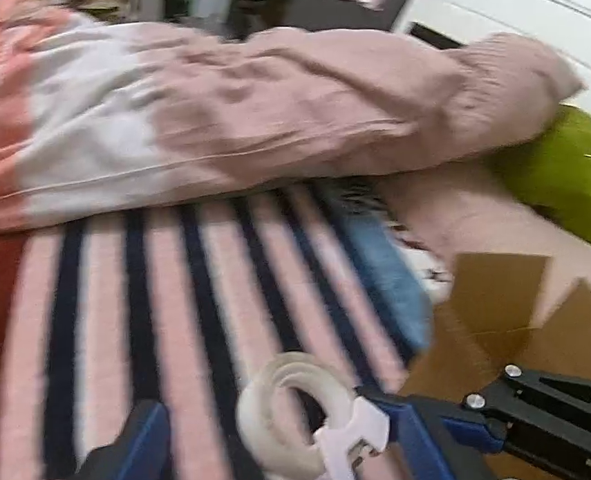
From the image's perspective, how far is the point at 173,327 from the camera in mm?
360

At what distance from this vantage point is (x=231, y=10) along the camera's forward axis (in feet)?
7.162

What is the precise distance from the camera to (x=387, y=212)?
2.139 feet

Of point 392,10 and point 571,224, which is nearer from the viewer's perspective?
point 571,224

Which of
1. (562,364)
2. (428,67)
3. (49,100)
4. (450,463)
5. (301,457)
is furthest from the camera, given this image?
(428,67)

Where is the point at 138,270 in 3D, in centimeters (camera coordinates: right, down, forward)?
(-15.6, 2.8, 40.3)

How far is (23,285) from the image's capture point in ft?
1.105

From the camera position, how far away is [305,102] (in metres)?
0.509

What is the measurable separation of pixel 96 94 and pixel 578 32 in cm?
100.6

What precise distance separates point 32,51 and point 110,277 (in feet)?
1.033

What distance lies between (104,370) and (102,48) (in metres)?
0.398

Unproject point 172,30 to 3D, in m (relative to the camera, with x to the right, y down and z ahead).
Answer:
(-0.205, -0.365, 0.644)

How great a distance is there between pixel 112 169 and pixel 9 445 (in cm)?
29.6

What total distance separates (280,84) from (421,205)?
27.6 cm

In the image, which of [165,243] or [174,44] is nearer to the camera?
[165,243]

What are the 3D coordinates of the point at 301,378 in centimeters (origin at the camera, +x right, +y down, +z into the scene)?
(0.2, 4.5, 13.3)

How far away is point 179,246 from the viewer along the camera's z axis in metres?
0.455

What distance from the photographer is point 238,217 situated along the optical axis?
21.03 inches

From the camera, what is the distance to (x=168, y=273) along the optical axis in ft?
1.357

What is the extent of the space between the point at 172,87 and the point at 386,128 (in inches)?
10.48

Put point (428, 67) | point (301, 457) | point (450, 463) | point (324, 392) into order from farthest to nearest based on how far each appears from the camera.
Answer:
point (428, 67) → point (324, 392) → point (301, 457) → point (450, 463)

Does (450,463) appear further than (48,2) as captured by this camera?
No

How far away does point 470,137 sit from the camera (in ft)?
1.925
